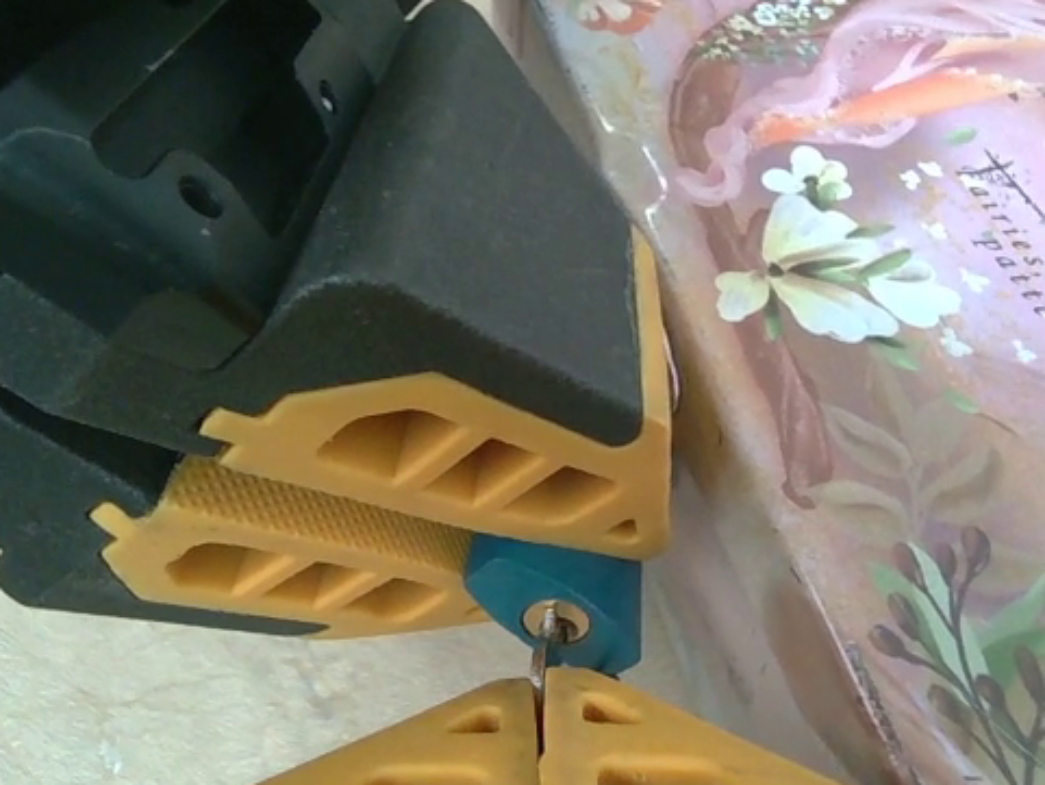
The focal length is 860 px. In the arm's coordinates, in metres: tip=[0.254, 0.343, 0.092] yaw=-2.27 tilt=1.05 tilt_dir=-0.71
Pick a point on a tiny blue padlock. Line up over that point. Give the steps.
Tiny blue padlock: at (513, 575)
Spot straight below the gripper: (546, 716)
Error right in the image ≈ -0.004 m
Error up in the image ≈ 0.015 m
Image right, in the arm's axes = (cos(yaw), sin(yaw)) = (cos(-2.27), sin(-2.27)) = (-0.644, -0.765)
Image up, in the arm's axes = (-sin(yaw), cos(yaw)) = (0.765, -0.644)
Move = error right × image right + error up × image up = -0.004 × (-0.644, -0.765) + 0.015 × (0.765, -0.644) = (0.014, -0.007) m
New position = tip + move = (0.254, 0.343) + (0.014, -0.007) = (0.268, 0.336) m
Length of the move = √(0.014² + (-0.007)²) = 0.016 m
Lined up already (within 0.02 m)? 0.016 < 0.02, so yes
